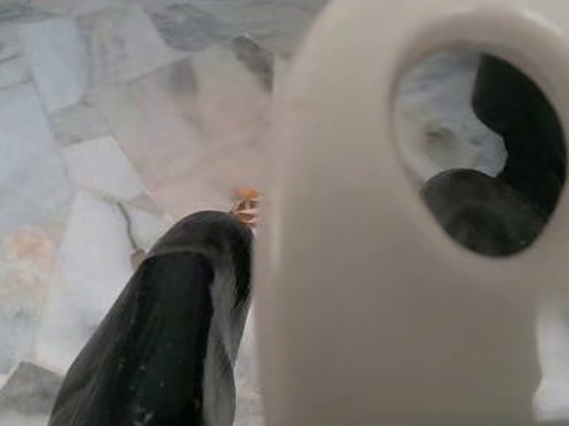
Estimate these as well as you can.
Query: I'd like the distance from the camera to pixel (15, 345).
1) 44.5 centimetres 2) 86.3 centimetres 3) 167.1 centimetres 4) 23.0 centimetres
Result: 2
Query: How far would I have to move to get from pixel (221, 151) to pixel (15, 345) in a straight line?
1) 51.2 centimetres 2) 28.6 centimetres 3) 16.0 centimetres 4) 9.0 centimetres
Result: 1
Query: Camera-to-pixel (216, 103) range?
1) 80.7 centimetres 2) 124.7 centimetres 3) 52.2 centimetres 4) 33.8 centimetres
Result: 2
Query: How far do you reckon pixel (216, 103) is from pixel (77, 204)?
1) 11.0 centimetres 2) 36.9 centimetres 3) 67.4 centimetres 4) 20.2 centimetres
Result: 2
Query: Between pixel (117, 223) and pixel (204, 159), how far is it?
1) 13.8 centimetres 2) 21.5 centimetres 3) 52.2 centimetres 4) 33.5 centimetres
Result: 2
